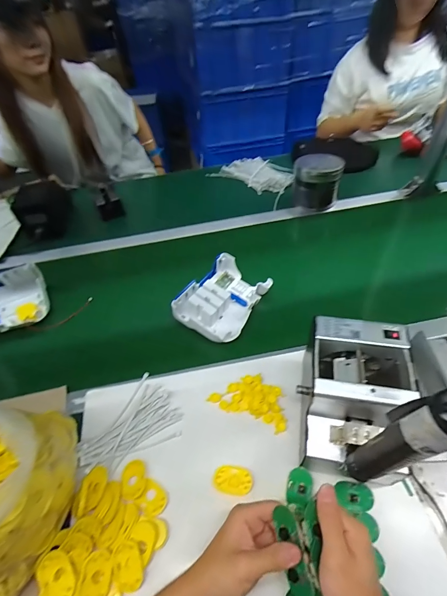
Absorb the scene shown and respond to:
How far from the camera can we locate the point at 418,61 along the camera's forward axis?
1059mm

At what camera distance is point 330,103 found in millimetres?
1205

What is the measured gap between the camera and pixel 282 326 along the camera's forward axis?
104.1cm

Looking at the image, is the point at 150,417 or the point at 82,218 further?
the point at 82,218

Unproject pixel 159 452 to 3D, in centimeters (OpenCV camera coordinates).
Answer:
(-9.9, 24.1, 48.0)

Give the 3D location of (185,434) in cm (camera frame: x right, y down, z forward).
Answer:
(-6.2, 22.1, 49.9)

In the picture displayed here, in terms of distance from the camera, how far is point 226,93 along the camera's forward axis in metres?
1.726

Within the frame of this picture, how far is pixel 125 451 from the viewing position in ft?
1.574

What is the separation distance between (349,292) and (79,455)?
0.966m

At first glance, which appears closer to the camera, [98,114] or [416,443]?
[416,443]

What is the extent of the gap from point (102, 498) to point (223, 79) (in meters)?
1.951

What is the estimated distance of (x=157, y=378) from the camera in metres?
0.561

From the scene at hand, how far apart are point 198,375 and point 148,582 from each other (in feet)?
0.916

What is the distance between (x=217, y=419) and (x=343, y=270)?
767 mm

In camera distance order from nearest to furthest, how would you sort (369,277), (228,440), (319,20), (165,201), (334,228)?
(228,440) → (334,228) → (369,277) → (165,201) → (319,20)

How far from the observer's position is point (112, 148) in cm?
115.7

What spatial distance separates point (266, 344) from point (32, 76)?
110.8cm

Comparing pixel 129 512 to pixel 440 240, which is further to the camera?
pixel 440 240

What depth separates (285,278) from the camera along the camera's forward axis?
1.027 m

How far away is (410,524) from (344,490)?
8.7 cm

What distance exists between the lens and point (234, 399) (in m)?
0.532

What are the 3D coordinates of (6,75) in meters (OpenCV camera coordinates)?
(-0.663, -0.679, 0.942)

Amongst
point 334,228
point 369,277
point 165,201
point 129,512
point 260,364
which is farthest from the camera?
point 165,201
